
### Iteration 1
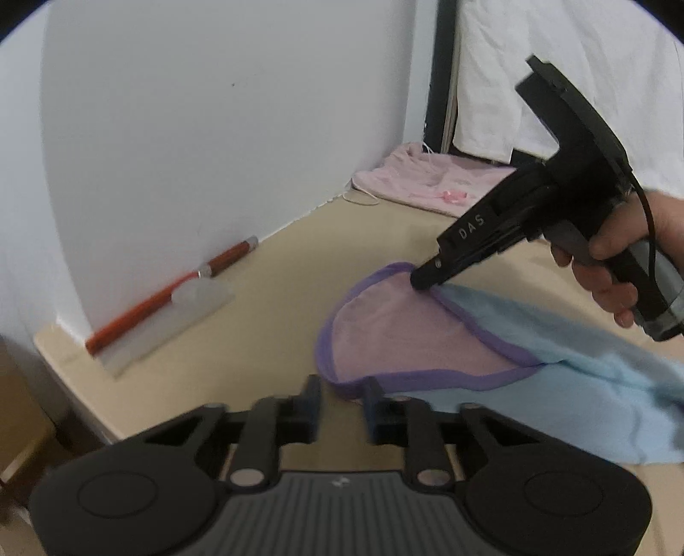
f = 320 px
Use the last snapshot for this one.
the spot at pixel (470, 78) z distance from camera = 52.2 cm

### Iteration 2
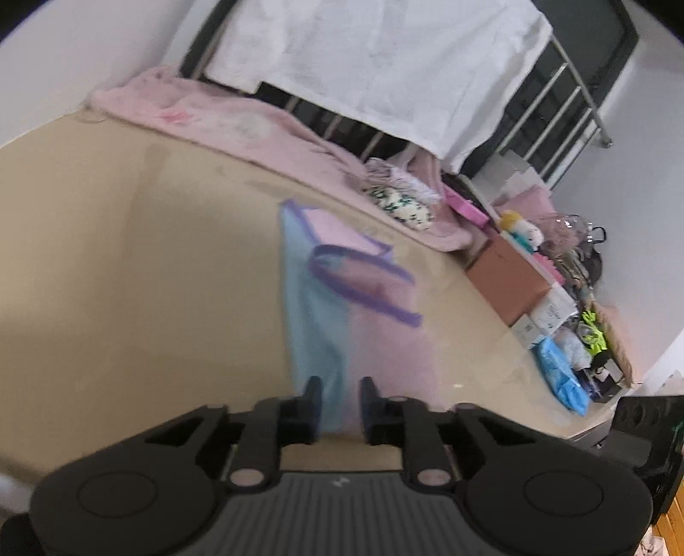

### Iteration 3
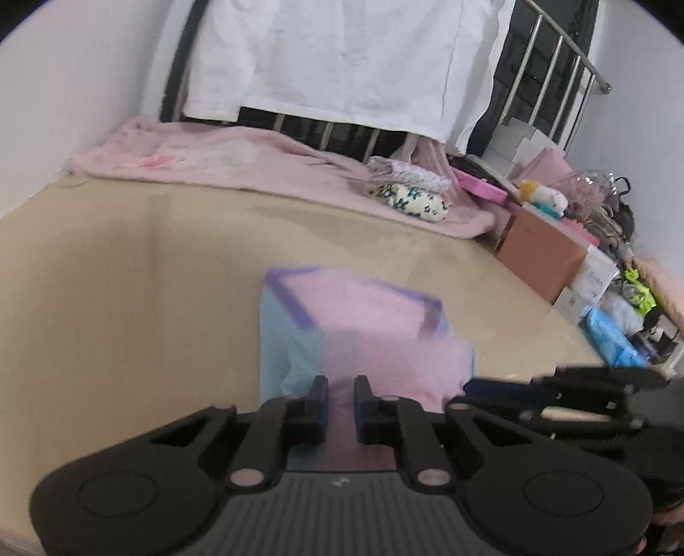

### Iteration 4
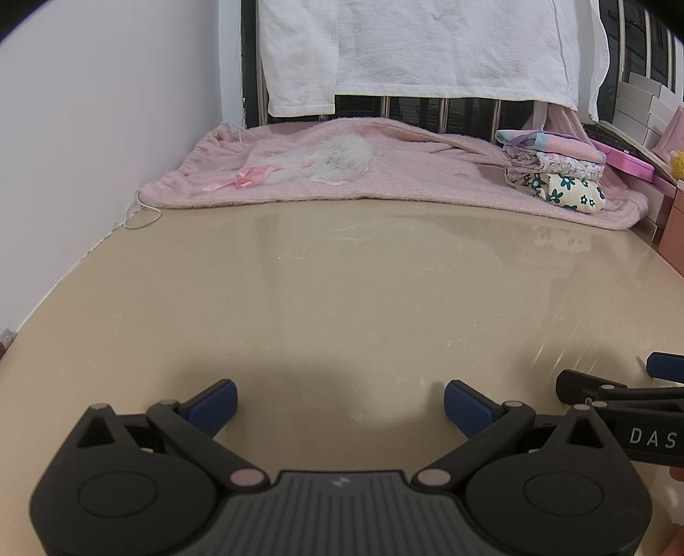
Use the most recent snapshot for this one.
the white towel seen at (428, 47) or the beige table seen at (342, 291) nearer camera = the beige table
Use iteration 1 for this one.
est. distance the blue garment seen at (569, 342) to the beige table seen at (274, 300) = 23.4 cm
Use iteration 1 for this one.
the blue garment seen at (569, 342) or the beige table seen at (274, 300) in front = the blue garment
